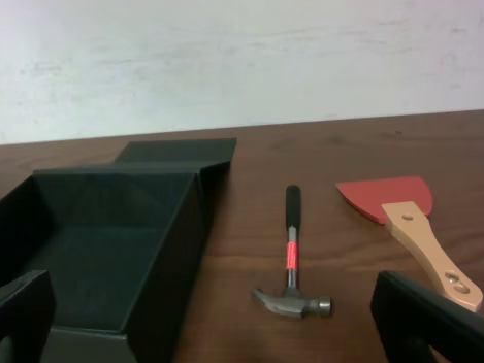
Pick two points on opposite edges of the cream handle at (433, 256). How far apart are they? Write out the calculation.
Actual size: about 12.5 cm
Endpoints: (391, 203), (476, 310)
Size in the image = sqrt((476 - 391)^2 + (310 - 203)^2) = 137 px
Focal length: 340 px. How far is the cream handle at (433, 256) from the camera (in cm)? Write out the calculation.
Depth = focal length * actual size / size in the image = 340 * 12.5 / 137 = 31.0 cm
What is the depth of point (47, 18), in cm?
55.4
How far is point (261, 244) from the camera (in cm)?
34.7
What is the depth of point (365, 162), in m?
0.455
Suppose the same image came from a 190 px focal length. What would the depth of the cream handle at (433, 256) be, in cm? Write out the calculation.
Depth = focal length * actual size / size in the image = 190 * 12.5 / 137 = 17.3 cm
